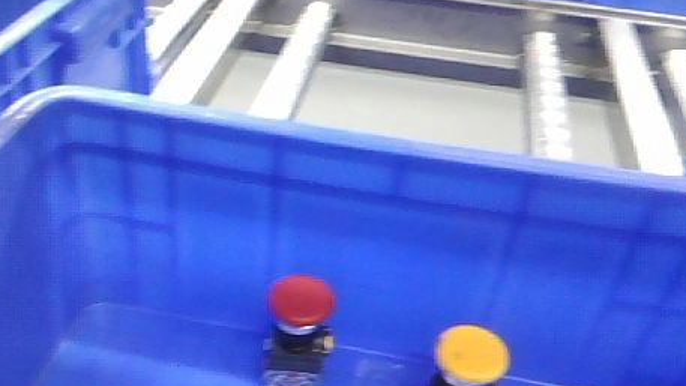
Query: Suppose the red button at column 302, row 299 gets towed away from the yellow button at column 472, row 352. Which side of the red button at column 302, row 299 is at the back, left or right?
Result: right
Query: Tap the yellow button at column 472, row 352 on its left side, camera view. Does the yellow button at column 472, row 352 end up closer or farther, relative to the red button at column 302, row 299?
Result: farther
